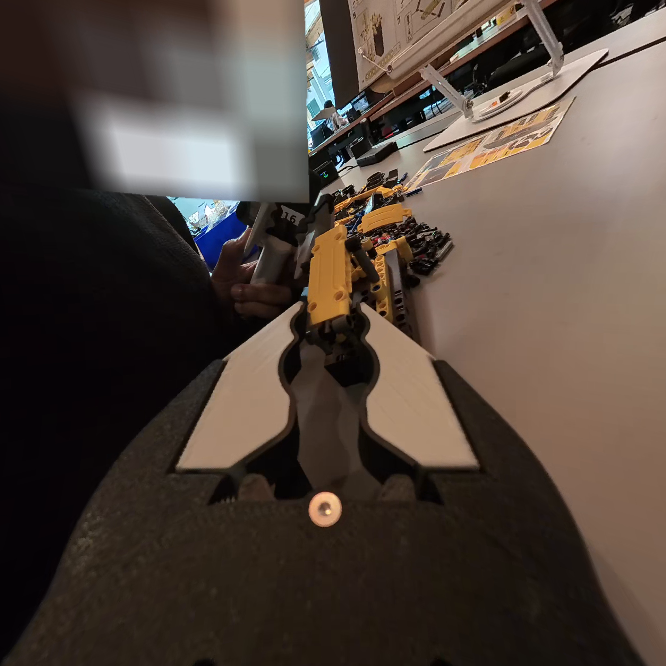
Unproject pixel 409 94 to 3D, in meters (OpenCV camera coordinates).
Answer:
(0.530, -1.646, 1.926)

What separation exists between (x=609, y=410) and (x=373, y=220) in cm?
30.4

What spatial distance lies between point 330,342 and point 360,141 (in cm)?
92.7

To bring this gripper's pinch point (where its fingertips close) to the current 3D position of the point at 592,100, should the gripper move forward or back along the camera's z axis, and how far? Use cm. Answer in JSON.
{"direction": "forward", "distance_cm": 15.0}

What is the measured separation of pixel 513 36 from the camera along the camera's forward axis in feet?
4.729

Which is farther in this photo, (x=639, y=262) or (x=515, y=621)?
(x=639, y=262)

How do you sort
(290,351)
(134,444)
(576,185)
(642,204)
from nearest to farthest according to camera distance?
(134,444), (290,351), (642,204), (576,185)

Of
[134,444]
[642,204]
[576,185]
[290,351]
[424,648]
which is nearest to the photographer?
[424,648]

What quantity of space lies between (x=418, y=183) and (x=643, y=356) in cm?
38.3

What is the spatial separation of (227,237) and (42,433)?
58.4 cm

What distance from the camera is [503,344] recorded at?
5.80 inches

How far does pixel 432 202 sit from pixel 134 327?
0.335 meters

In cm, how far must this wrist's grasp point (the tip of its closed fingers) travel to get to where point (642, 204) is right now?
19.3

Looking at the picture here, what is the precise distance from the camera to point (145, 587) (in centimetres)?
4.3

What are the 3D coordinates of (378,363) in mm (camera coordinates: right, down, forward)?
(15, 10, 94)

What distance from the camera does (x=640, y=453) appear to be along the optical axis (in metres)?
0.091

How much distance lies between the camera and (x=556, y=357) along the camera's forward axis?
0.420 feet

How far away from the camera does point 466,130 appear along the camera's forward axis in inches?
18.45

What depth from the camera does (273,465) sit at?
2.72 inches

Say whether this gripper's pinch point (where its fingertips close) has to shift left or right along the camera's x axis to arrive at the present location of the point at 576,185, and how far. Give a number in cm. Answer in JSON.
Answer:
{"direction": "right", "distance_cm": 18.5}

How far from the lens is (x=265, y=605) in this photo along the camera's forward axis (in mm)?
41

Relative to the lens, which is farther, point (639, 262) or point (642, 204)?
point (642, 204)

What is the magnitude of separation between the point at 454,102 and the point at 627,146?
0.397m

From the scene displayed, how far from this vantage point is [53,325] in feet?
0.554

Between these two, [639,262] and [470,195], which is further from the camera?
[470,195]

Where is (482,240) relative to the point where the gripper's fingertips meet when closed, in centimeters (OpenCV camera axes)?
(12.0, -6.0, 7.2)

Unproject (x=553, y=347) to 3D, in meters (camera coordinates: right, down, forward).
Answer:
(0.104, 0.007, 0.132)
